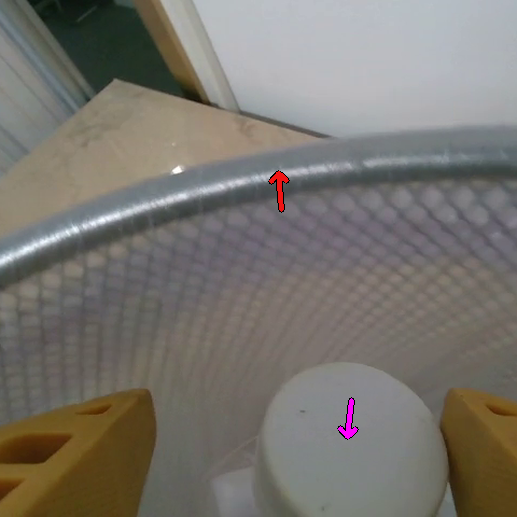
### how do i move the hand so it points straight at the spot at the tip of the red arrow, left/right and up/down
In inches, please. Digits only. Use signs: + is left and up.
[0.1, 2.2]

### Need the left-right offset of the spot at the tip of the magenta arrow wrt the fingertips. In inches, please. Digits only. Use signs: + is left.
-0.4

